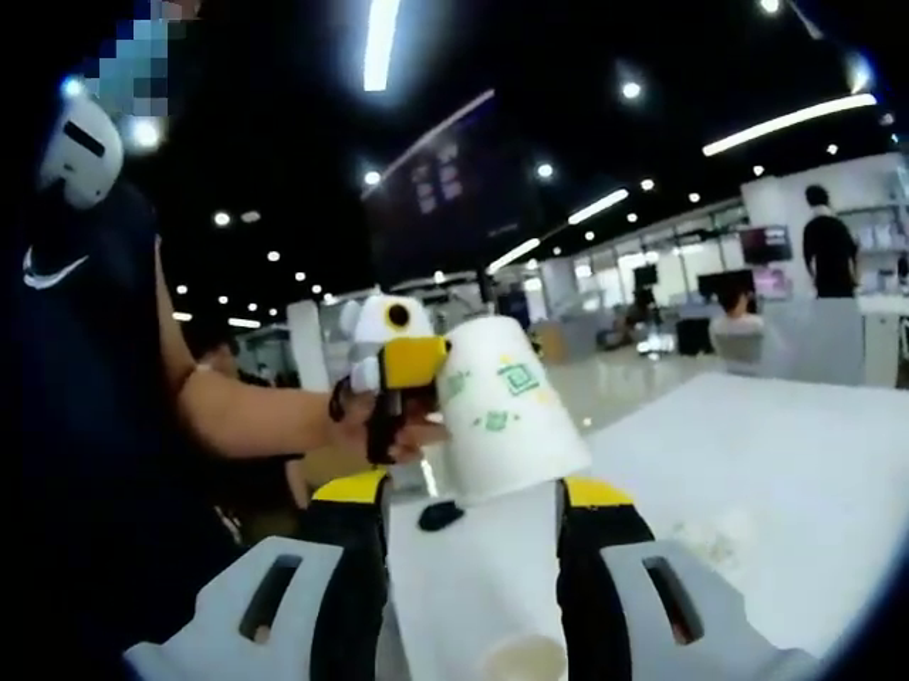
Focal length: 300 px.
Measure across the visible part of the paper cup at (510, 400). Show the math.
Physical span ≈ 4.8 cm
Edges: (445, 421), (552, 387)
Span in pixels = √((552 - 445)² + (421 - 387)²) = 112 px
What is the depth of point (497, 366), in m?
0.125
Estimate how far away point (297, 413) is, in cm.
29.2
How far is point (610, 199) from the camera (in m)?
3.708
